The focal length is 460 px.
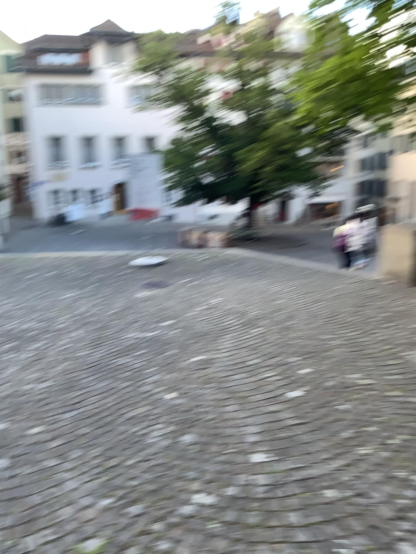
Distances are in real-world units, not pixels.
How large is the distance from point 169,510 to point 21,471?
33.1 inches

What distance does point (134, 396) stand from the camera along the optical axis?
126 inches

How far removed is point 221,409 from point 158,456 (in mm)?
668

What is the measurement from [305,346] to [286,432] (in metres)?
1.67

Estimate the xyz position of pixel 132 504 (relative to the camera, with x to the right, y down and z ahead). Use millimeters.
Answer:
(-324, 1011, 1987)

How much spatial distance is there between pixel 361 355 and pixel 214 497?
232 cm

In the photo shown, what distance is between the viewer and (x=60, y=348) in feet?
14.3

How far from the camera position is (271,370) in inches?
143

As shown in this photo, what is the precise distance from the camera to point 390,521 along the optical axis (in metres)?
1.85

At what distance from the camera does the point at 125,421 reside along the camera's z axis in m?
2.81

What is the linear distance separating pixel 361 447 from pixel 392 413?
526 mm

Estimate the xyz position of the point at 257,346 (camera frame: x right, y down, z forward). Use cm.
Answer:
(47, 70, 424)

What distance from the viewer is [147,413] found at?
9.57 feet

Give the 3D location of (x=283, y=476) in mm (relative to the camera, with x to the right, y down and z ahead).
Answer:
(364, 973, 2176)

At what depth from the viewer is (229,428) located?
2.67m

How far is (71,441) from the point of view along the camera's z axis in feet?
8.47

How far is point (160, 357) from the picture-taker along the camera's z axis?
4012mm
